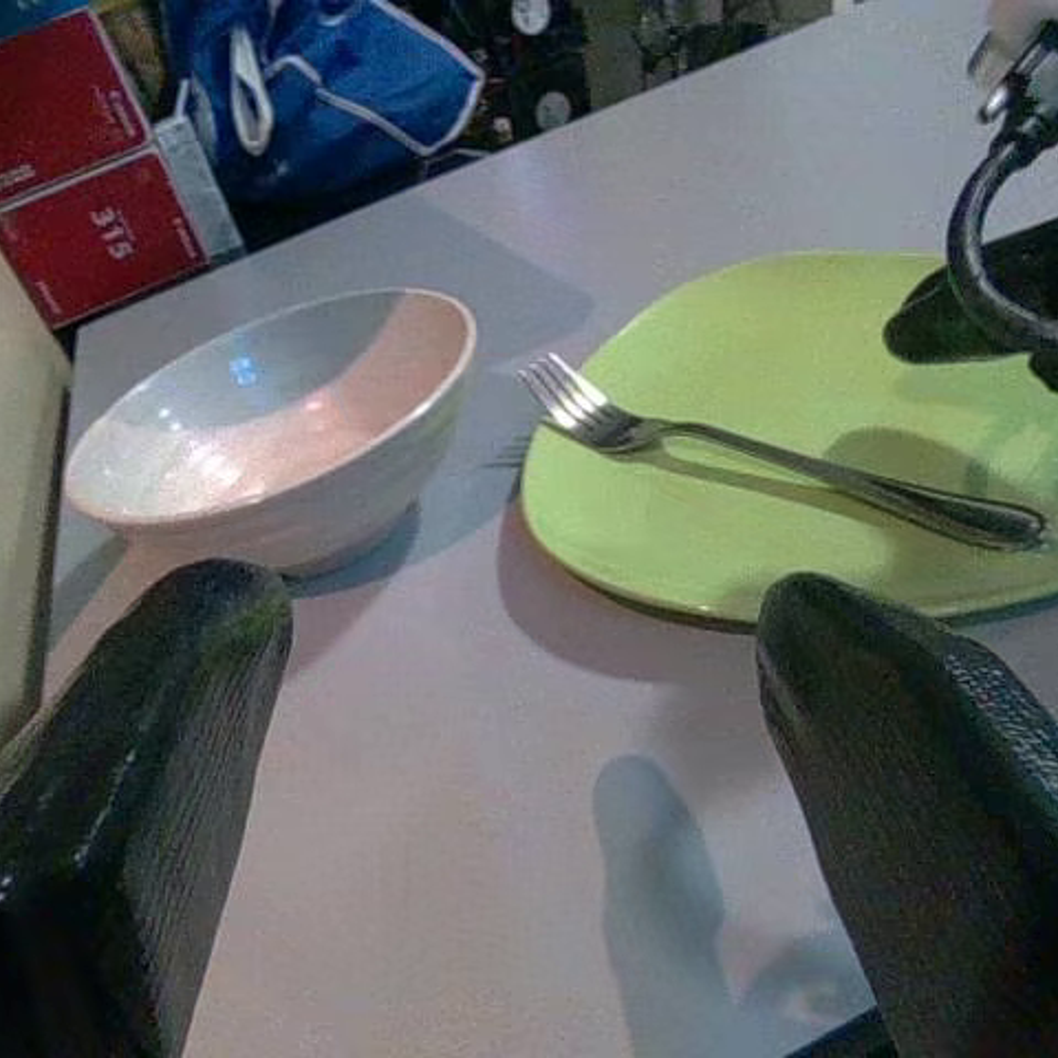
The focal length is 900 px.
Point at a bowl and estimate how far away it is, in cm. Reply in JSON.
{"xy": [276, 430], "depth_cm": 38.7}
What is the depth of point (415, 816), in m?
0.239
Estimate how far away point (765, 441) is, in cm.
31.2
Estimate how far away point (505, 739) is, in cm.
25.1
